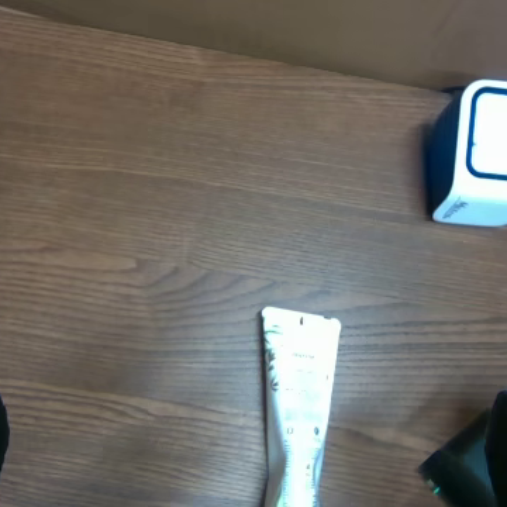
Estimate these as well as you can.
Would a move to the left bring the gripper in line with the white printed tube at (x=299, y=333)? No.
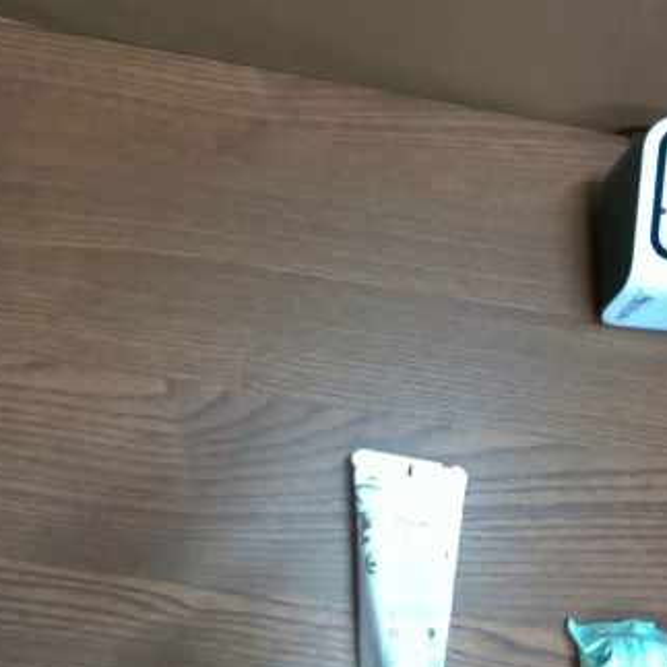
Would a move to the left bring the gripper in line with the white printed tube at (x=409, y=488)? No.
